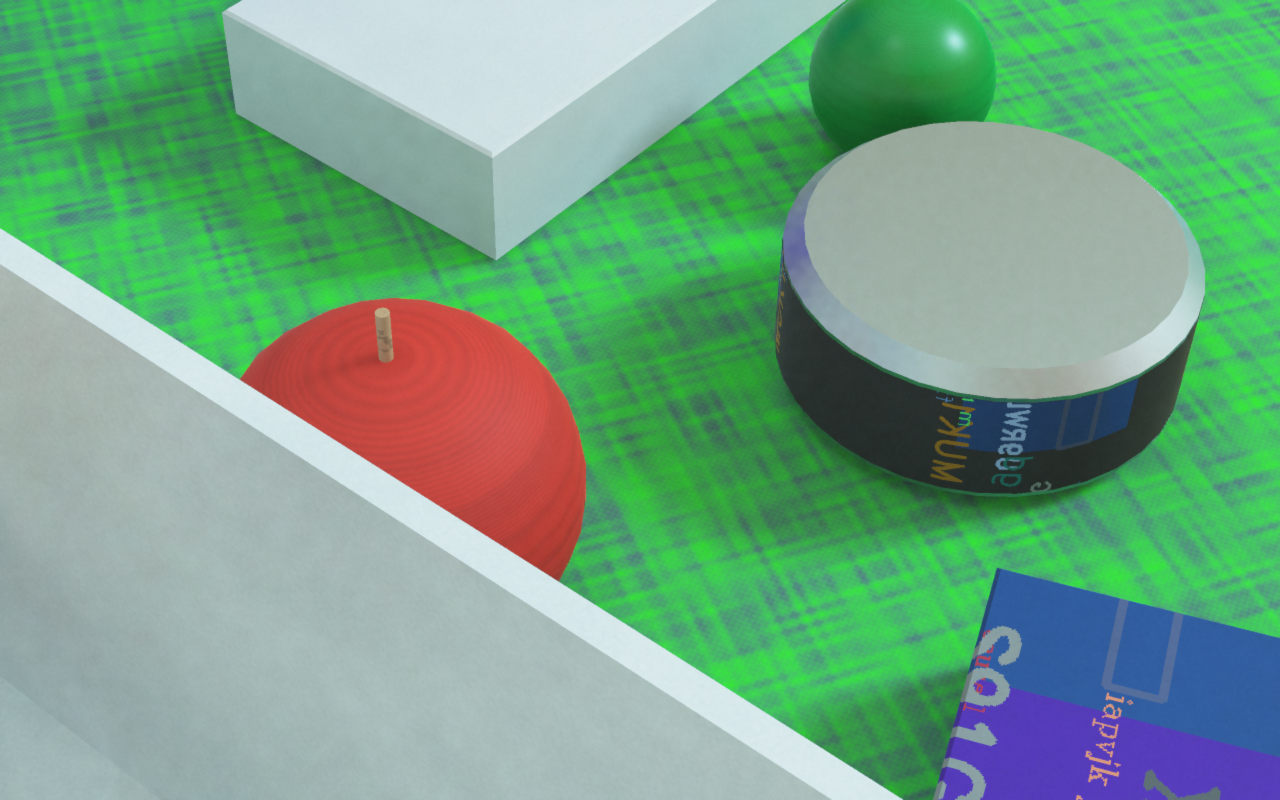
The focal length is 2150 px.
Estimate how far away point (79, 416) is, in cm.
30.2
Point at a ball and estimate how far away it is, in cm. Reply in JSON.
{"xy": [899, 68], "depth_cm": 47.2}
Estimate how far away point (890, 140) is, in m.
0.454
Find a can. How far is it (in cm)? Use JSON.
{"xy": [986, 308], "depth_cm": 41.6}
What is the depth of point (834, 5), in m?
0.548
